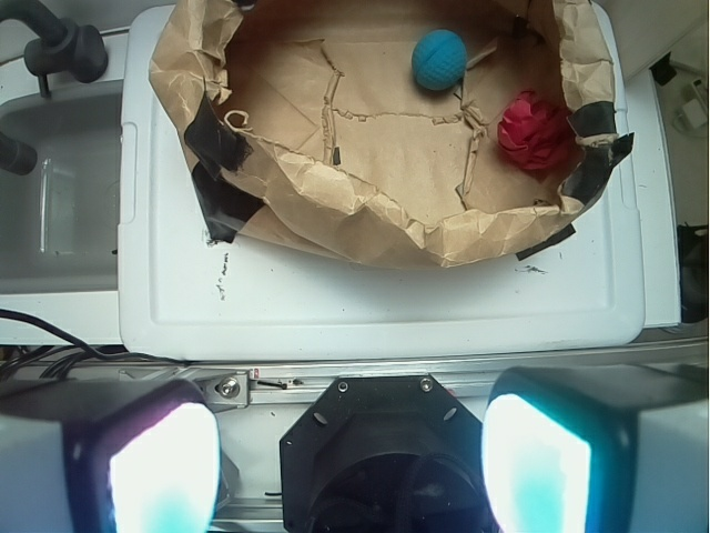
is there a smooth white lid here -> yes
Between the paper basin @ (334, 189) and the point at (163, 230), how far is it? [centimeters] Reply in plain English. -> 16.9 cm
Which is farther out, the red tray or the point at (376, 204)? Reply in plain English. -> No red tray in view, so I can't say.
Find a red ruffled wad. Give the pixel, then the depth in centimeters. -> (538, 132), 25.3 cm
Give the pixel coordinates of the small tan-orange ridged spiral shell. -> I don't see the small tan-orange ridged spiral shell anywhere in the frame.
